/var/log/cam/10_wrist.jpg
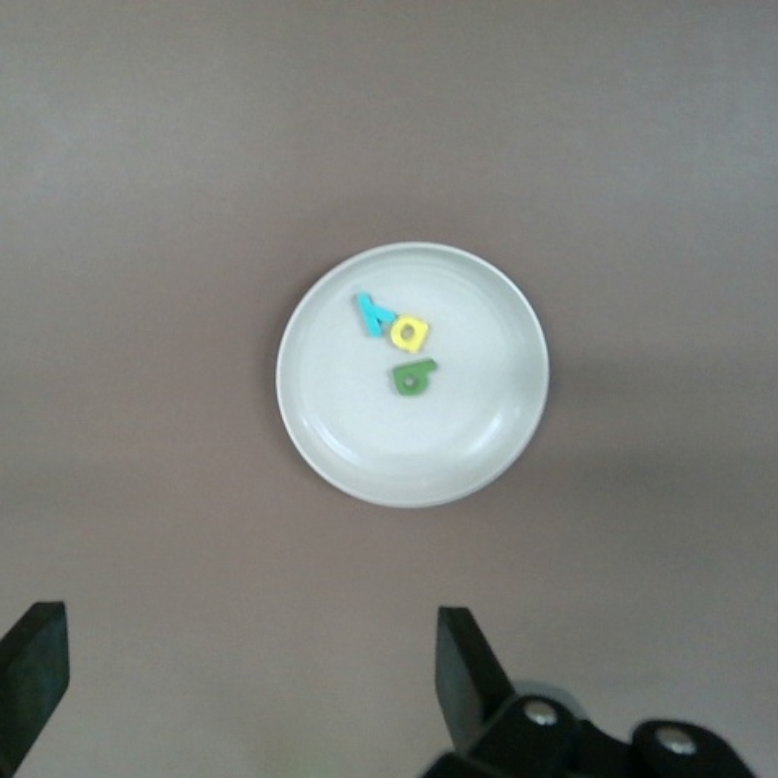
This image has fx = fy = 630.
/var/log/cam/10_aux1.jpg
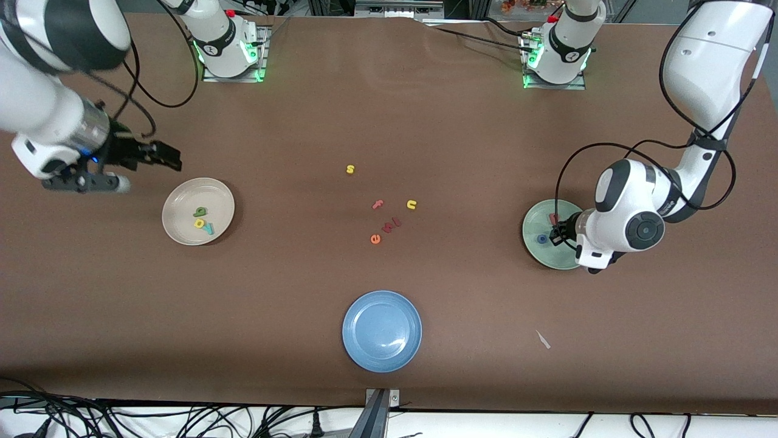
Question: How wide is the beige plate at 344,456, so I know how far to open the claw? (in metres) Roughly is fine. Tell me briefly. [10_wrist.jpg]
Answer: Somewhere near 0.20 m.

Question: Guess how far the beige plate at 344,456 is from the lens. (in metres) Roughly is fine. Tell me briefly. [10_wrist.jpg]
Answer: It's 0.49 m away.

